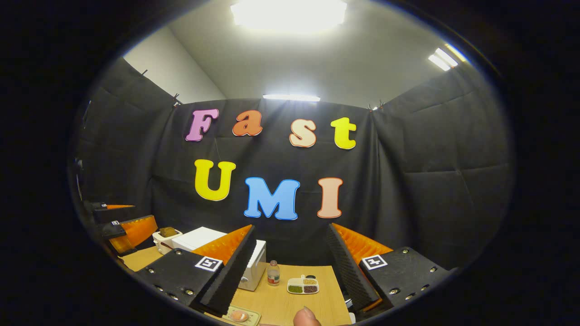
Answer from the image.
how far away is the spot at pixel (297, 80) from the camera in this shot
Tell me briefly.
Around 6.8 feet.

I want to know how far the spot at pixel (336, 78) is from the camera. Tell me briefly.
6.1 feet.

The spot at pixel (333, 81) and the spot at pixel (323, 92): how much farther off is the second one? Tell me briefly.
Looks like 1.2 feet.

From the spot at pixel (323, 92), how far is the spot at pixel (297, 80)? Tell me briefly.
Looks like 1.8 feet.

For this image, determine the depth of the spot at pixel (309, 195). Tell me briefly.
It's about 2.7 feet away.

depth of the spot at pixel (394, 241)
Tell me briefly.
It's 1.7 feet away.

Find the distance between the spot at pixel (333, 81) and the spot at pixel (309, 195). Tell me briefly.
7.2 feet

